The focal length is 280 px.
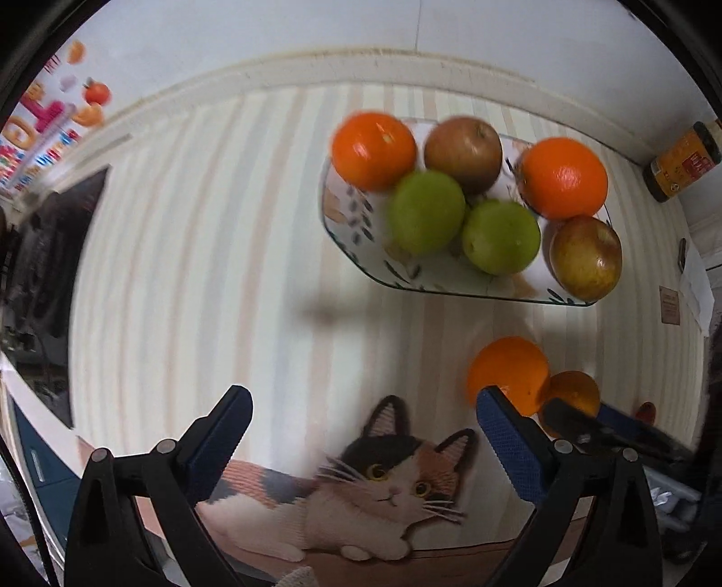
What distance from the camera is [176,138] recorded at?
243 millimetres

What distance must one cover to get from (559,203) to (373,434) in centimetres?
22.5

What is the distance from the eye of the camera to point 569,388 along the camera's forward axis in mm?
151

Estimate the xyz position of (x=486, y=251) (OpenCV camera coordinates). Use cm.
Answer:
(7.7, -3.5, 16.0)

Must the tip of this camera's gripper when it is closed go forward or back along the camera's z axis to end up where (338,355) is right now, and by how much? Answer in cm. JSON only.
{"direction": "forward", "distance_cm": 7.0}

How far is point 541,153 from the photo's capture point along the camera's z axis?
154 mm

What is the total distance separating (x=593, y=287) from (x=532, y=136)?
198 mm

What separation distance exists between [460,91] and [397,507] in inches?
16.61

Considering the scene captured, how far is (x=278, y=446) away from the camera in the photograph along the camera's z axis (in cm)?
19.2

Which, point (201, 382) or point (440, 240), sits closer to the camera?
point (440, 240)

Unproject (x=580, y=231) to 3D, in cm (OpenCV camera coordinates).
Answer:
(15.3, -5.4, 14.6)

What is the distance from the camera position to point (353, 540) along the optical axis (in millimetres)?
176

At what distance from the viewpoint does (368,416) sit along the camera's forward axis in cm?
19.4

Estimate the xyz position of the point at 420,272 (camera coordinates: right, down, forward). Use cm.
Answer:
(4.1, -2.5, 19.3)

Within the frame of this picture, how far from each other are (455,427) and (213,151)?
354mm

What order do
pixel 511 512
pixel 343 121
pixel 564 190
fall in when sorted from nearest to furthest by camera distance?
pixel 564 190
pixel 511 512
pixel 343 121

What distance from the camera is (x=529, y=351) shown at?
0.503ft

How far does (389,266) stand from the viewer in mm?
192

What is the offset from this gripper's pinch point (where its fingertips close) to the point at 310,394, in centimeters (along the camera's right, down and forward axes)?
(-3.9, 3.0, 6.7)

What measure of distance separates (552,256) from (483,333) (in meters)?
0.082

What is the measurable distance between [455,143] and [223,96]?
29.9 centimetres

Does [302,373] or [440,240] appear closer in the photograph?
[440,240]

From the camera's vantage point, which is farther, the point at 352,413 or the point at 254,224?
the point at 254,224

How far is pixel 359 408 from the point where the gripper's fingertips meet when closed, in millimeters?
76

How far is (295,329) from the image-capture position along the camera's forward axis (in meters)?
0.205

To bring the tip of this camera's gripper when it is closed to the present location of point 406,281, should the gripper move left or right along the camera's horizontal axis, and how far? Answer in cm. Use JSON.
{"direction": "right", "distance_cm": 2.9}

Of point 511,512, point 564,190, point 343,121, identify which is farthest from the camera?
point 343,121
